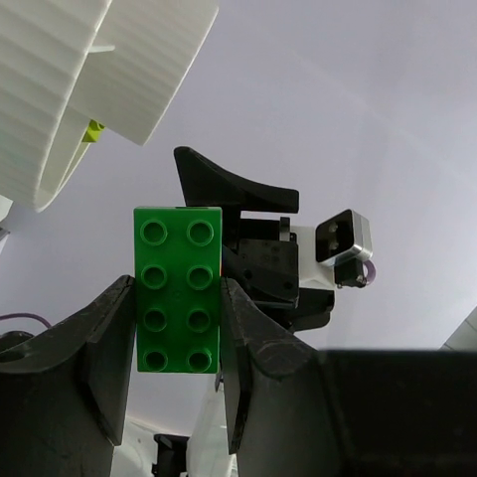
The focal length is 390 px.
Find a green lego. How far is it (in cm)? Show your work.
Pixel: (178, 240)
Edge pixels: (177, 208), (177, 372)
Apparent span = 372 - 208 = 164 px
Physical span ≈ 6.2 cm
Depth = focal length * physical span / apparent span = 390 * 6.2 / 164 = 14.7 cm
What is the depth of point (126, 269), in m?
0.74
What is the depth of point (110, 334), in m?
0.10
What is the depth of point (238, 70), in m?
0.63
